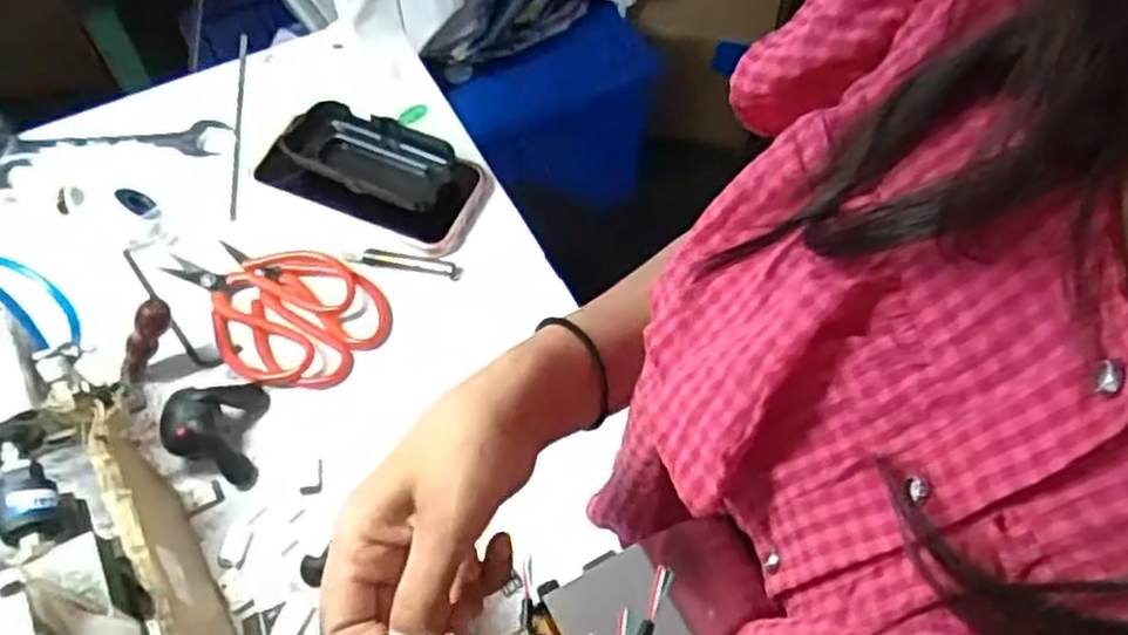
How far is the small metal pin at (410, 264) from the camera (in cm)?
53.8
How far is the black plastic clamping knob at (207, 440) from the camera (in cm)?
46.8
